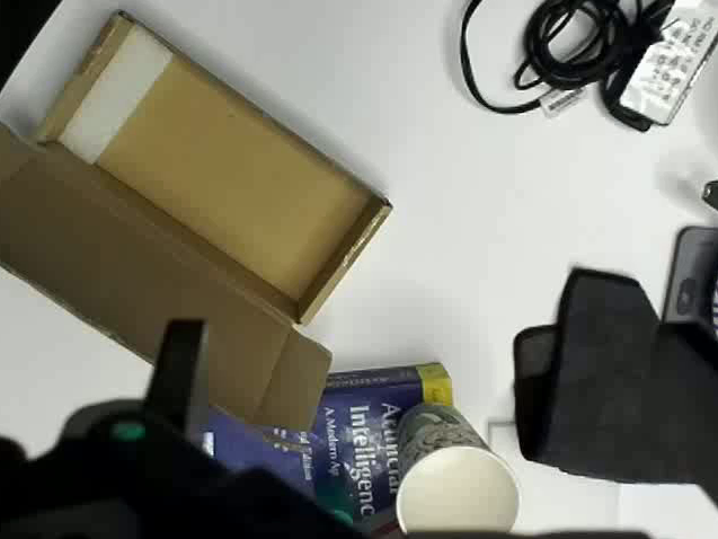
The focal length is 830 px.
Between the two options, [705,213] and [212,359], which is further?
[705,213]

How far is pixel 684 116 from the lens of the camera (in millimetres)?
702

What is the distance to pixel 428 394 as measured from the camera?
2.286 ft

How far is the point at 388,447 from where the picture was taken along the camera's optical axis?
70.2cm

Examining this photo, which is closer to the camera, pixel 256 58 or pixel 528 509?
pixel 256 58

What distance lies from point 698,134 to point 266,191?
0.35 metres

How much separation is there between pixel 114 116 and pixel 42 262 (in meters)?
0.18

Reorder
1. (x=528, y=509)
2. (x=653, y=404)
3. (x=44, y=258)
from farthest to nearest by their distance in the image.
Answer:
(x=528, y=509) > (x=44, y=258) > (x=653, y=404)

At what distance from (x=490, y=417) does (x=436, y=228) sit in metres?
0.18

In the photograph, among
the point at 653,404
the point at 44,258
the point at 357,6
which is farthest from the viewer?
the point at 357,6

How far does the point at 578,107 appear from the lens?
2.271ft

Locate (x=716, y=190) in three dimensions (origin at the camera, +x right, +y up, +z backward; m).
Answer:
(0.273, 0.062, -0.673)

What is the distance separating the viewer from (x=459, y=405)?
738 millimetres

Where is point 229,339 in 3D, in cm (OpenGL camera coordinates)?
(-9.2, -5.0, -58.0)

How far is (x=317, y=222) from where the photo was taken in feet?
2.26

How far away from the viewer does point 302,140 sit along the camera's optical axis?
0.67m

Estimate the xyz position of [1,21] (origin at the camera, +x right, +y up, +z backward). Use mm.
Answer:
(-577, 400, -1276)

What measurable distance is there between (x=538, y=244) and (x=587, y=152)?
8.4 centimetres

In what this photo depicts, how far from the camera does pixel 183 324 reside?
0.15m

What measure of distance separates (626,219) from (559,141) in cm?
8.8

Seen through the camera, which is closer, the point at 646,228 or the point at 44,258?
the point at 44,258

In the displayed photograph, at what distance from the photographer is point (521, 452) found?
74.9 centimetres

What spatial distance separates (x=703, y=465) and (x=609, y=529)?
26.47 inches
